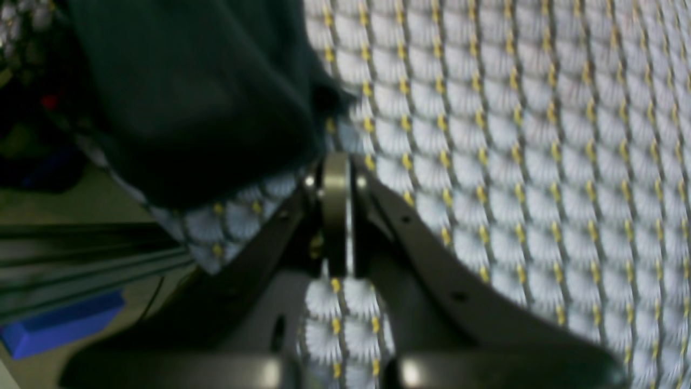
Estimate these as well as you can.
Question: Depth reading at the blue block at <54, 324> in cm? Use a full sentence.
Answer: The range from the camera to the blue block at <54, 324> is 26.4 cm.

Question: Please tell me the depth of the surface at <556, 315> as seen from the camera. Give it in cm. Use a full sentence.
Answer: Relative to the camera, the surface at <556, 315> sits at a depth of 20.9 cm.

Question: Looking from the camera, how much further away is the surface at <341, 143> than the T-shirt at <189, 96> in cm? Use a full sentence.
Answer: The distance from the camera to the surface at <341, 143> exceeds that to the T-shirt at <189, 96> by 3.9 cm.

